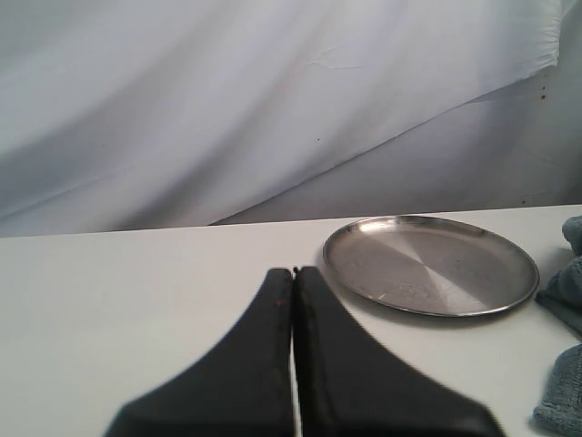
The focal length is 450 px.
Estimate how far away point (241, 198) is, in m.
0.733
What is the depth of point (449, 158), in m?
0.761
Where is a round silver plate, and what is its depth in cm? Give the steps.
Pixel: (427, 265)
Endpoints: (322, 247), (537, 283)
Apparent span = sqrt((537 - 322)^2 + (283 - 247)^2) = 218 px
Physical span: about 19.6 cm
Depth = focal length * physical span / apparent span = 450 * 19.6 / 218 = 40.5 cm
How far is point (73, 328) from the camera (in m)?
0.379
